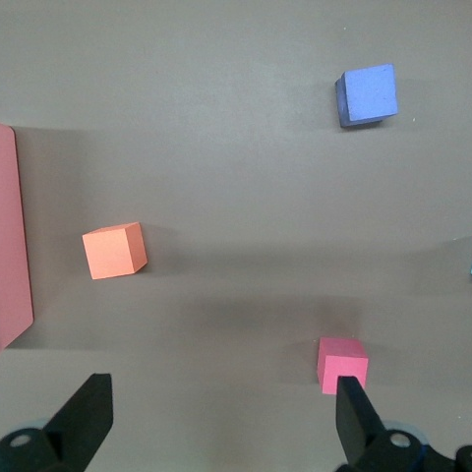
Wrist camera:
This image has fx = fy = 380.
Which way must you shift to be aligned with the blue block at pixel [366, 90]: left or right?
Right.
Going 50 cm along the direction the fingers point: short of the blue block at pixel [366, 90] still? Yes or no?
No.
